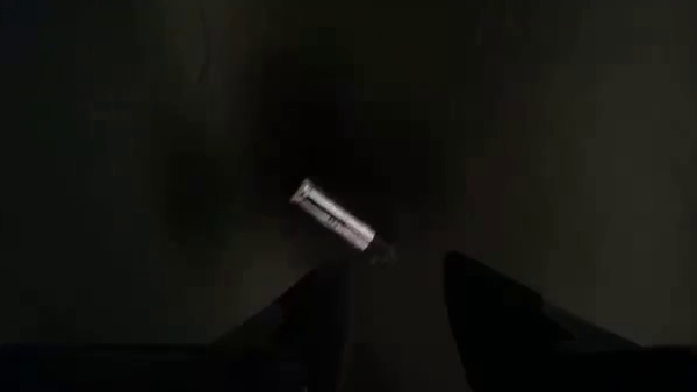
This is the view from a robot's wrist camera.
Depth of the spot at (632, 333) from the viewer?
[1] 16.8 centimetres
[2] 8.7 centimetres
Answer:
[1]
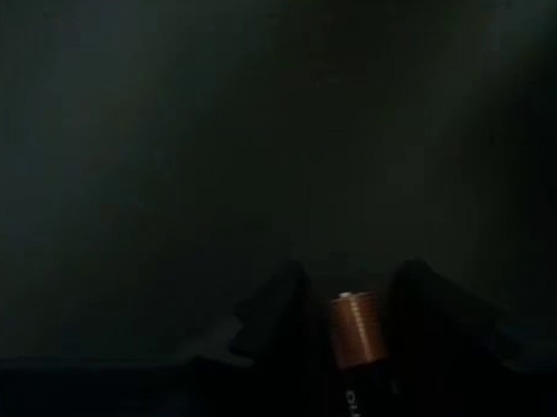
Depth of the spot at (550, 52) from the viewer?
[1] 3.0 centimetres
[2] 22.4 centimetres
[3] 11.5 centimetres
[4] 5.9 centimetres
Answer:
[3]
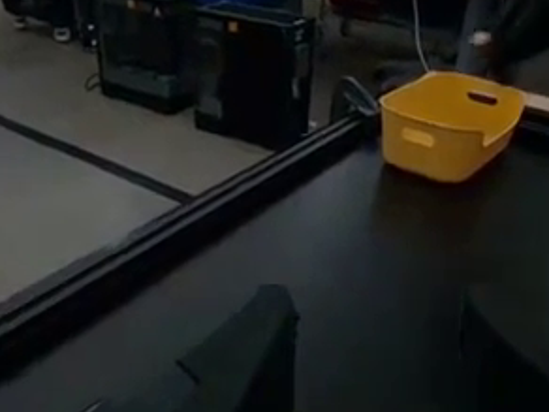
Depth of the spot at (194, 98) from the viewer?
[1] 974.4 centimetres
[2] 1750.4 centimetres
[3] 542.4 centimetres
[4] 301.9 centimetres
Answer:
[4]
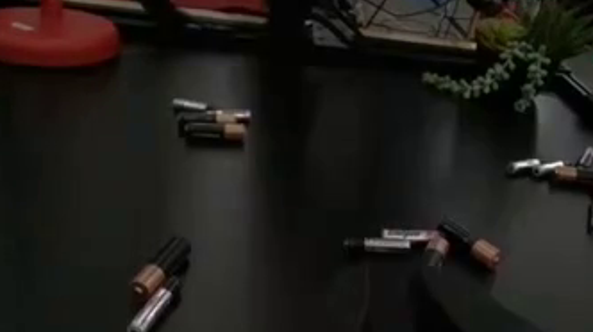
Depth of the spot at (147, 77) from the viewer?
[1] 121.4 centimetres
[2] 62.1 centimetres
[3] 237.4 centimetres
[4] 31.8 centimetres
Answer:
[2]
